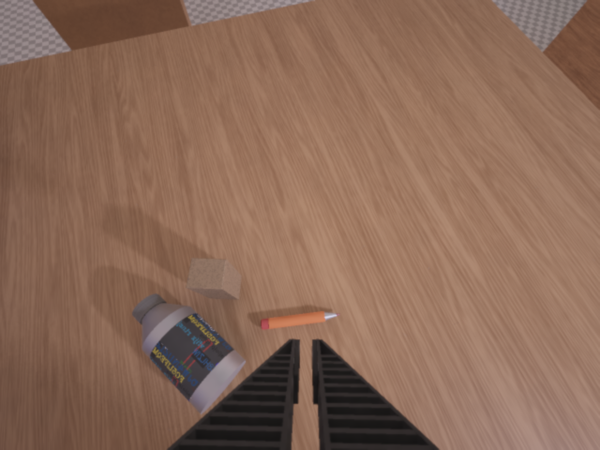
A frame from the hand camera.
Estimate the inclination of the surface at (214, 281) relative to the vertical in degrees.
About 90°.
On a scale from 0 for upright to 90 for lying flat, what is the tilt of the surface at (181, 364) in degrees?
About 79°.
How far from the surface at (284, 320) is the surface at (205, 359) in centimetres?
About 8.8 centimetres.
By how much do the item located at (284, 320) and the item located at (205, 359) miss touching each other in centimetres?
About 3.4 centimetres.
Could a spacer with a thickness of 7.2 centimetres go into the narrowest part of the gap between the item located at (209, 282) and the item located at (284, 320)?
No.
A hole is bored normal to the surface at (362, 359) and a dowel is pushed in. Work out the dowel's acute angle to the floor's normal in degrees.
About 0°.
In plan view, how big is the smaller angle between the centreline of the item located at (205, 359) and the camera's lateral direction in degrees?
About 40°.
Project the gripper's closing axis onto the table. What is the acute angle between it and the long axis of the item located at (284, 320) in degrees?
About 8°.
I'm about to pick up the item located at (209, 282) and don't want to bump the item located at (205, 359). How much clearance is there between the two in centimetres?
About 1.7 centimetres.
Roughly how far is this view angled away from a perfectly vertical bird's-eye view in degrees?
About 22°.
